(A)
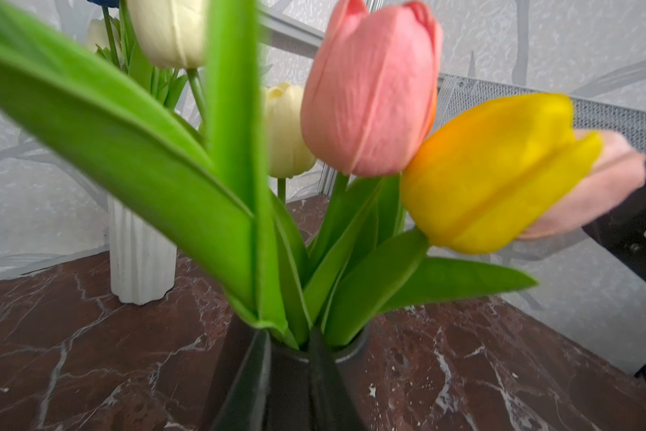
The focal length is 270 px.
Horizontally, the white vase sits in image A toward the left.
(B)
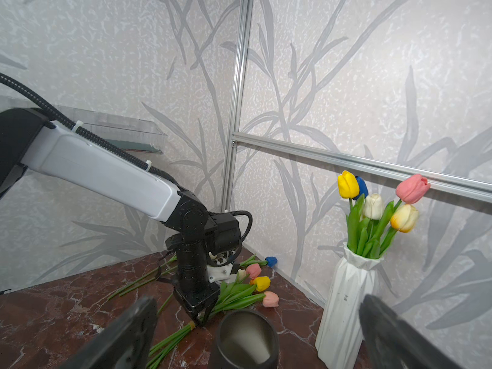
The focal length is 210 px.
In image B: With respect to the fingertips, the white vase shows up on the right side of the frame.
